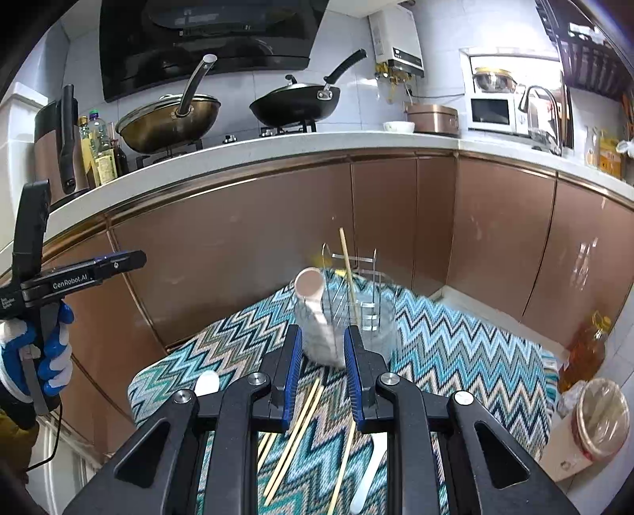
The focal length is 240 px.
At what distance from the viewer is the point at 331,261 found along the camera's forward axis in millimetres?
658

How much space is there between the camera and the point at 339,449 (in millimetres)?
240

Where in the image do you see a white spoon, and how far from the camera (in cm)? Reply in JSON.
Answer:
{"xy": [373, 468], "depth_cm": 20.9}

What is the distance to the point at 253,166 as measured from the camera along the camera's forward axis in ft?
1.471

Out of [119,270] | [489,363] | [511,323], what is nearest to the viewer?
[119,270]

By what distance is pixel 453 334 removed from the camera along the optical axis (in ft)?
1.267

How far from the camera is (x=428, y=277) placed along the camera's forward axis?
1.022 m

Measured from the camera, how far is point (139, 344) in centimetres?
42.8

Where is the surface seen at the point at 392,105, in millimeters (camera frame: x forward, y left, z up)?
(1250, -447, 1042)

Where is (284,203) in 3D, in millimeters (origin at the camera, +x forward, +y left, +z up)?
(522, 82, 147)

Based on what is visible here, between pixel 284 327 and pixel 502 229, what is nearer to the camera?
pixel 284 327

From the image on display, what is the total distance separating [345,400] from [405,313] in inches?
8.72

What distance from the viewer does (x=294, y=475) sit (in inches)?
8.33

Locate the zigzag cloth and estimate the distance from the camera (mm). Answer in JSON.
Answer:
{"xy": [456, 349], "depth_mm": 357}

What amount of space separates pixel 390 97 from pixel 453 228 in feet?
3.066

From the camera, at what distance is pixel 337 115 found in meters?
1.094

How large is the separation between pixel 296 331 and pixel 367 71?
155.4 cm

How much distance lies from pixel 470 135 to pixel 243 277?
1.542 m

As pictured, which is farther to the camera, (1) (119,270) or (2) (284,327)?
(2) (284,327)

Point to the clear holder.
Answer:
(349, 313)
